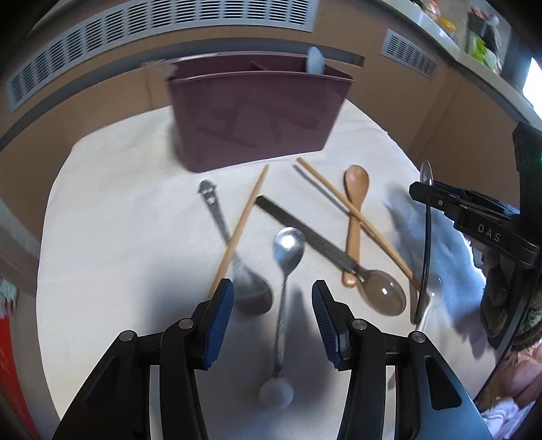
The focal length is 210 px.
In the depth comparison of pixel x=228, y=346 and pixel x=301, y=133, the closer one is pixel x=228, y=346.
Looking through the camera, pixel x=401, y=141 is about 615 millimetres away.
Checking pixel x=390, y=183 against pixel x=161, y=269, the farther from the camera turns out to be pixel x=390, y=183.
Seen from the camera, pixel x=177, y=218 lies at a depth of 170 millimetres.
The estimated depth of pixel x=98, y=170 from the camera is 189 millimetres.
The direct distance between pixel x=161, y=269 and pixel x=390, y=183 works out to 268 millimetres.
